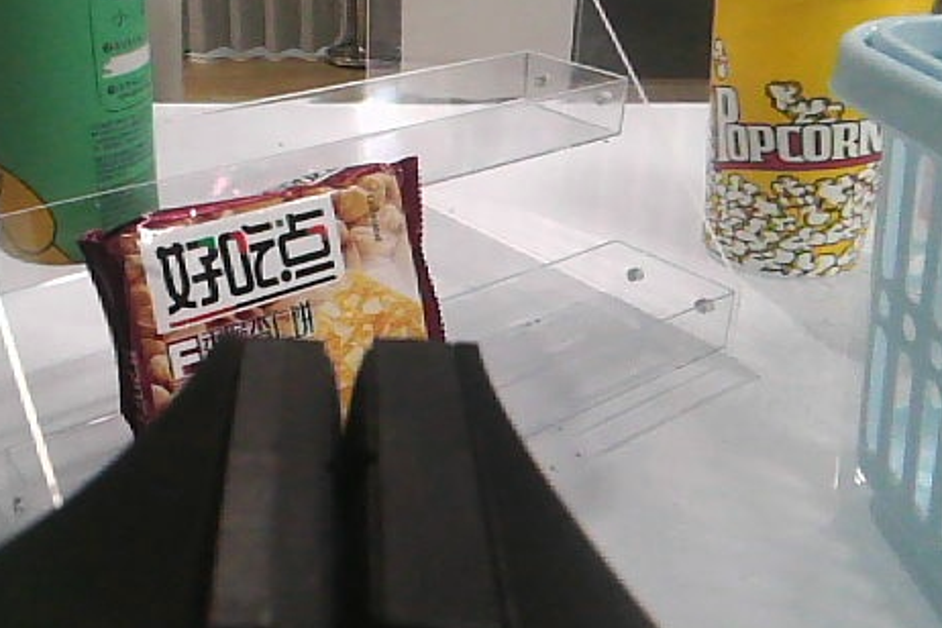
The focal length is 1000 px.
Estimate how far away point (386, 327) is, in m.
0.399
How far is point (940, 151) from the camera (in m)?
0.287
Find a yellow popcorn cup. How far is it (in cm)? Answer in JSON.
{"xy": [806, 107], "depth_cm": 54.6}
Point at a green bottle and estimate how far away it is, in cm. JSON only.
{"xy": [56, 5], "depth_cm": 34.5}
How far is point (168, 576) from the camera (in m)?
0.072
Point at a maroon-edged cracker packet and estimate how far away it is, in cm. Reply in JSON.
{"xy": [278, 292], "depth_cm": 36.9}
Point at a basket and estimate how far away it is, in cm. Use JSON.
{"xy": [928, 270], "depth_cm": 33.5}
